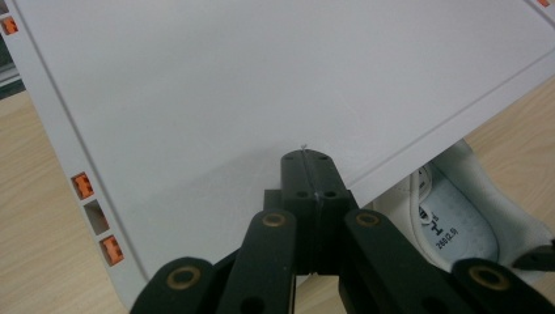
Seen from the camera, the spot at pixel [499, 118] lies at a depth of 329 mm.
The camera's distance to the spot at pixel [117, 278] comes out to 101 mm.
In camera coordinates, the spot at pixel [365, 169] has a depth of 123 mm.
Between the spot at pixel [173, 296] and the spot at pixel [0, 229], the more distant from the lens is the spot at pixel [0, 229].
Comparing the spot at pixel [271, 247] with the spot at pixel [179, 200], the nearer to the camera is the spot at pixel [271, 247].
